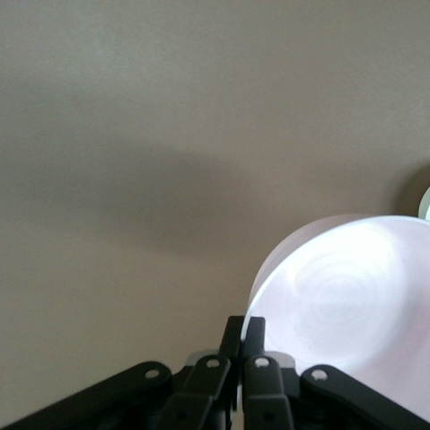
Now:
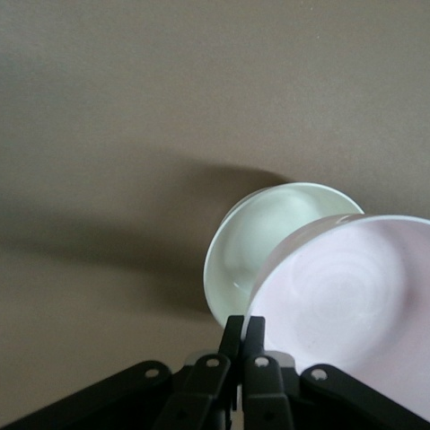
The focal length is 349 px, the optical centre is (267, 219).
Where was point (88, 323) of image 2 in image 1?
hidden
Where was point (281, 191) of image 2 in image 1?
out of view
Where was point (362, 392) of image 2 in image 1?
on the gripper
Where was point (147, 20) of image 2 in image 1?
[392, 78]
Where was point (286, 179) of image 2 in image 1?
out of view
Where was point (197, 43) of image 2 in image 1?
[418, 87]
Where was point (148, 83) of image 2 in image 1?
[389, 112]
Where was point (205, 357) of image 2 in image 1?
on the gripper
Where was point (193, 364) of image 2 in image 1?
on the gripper
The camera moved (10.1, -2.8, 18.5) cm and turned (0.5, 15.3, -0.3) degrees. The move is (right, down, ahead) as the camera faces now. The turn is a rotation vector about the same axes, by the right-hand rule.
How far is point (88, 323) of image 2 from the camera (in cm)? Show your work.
Same point in image 1: hidden, so can't triangulate
Estimated depth ≈ 24.6 cm
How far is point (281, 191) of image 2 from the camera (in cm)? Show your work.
Same point in image 1: out of view, so can't triangulate
Estimated depth ≈ 23.7 cm
